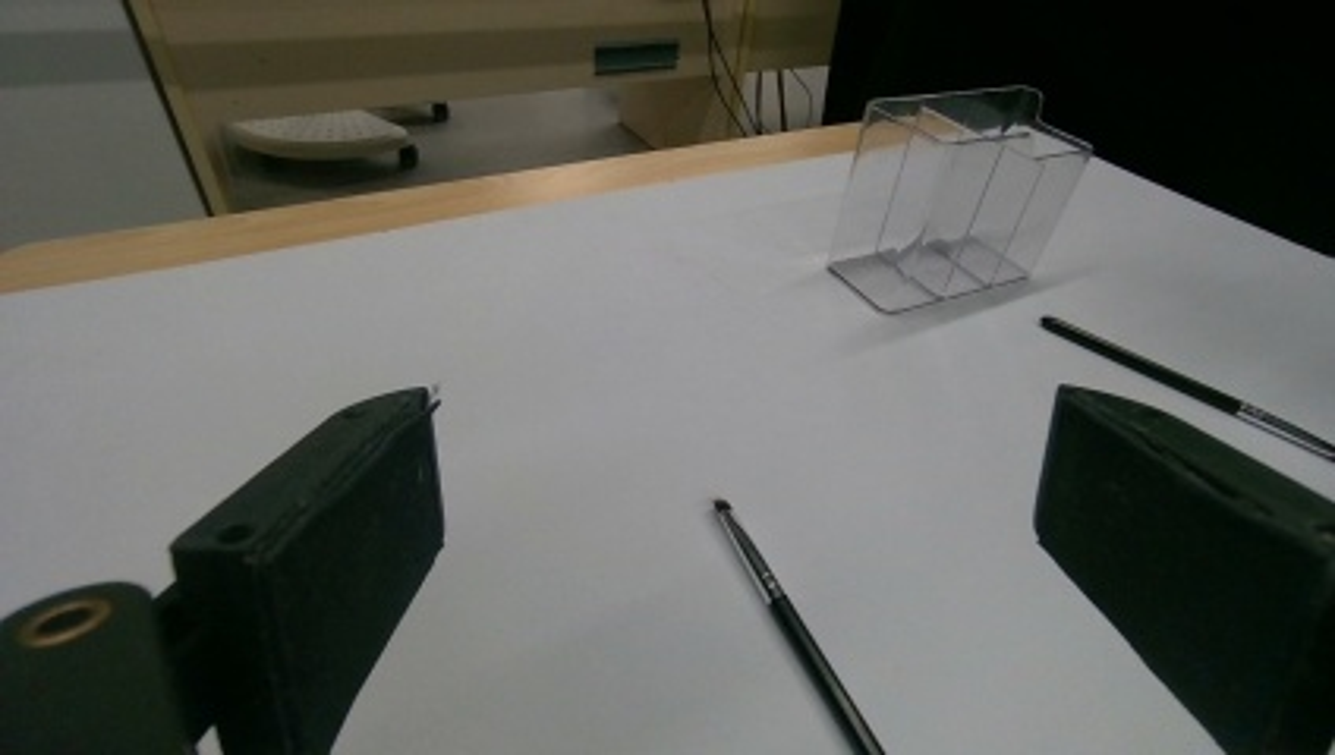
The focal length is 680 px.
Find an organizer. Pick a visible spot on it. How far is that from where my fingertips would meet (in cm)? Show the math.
Where the fingertips would meet: at (731, 416), depth ≈ 11.2 cm
Organizer: at (965, 168), depth ≈ 33.3 cm
Ahead = object depth - fingertip depth = 33.3 - 11.2 = 22.1 cm
Right of the fingertips ≈ 13.6 cm
Down from the fingertips ≈ -10.8 cm
Distance = √(ahead² + right² + down²) = √(22.1² + 13.6² + (-10.8)²) = 28.1 cm
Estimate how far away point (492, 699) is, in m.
0.204
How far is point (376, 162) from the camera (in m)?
1.823
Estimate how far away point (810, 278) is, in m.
0.408
